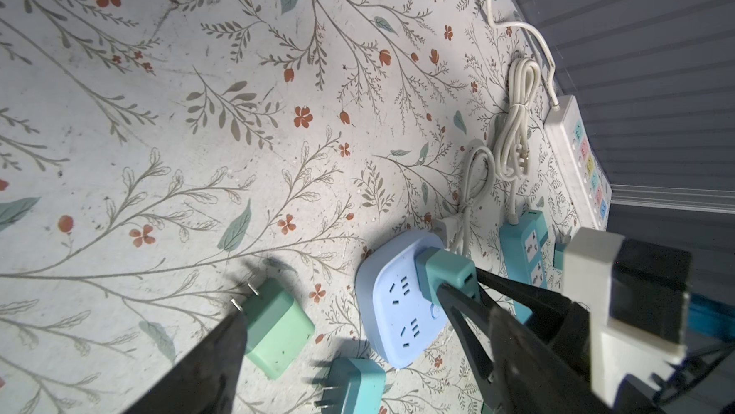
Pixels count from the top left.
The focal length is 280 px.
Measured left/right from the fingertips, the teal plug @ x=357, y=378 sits 0.007 m to the left.
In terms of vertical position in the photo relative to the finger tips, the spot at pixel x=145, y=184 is further up.
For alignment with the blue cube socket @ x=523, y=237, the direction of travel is right.
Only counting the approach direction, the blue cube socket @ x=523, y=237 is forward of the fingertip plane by 0.239 m.
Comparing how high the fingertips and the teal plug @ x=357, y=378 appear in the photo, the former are higher.
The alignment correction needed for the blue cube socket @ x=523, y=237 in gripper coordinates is 0.218 m to the right and 0.167 m down.
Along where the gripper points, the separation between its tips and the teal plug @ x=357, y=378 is 0.069 m.
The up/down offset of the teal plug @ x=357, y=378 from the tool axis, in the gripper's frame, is 0.157 m down.
